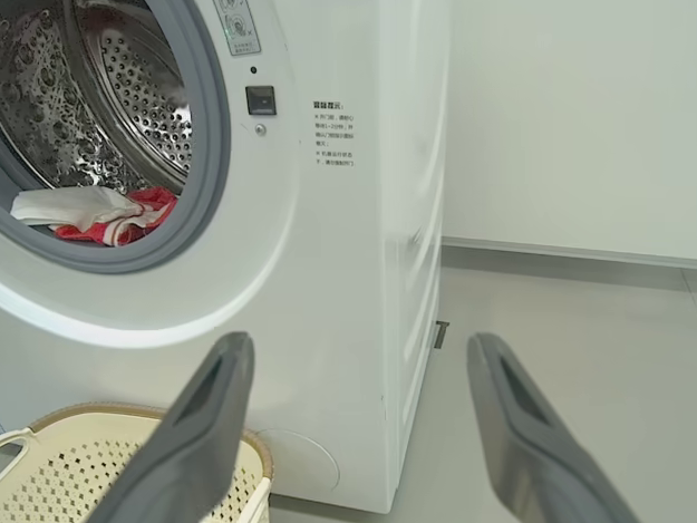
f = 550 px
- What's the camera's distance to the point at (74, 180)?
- 70.0 cm from the camera.
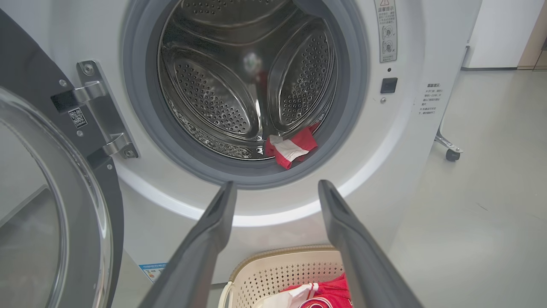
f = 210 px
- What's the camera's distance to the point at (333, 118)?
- 32.6 cm from the camera.
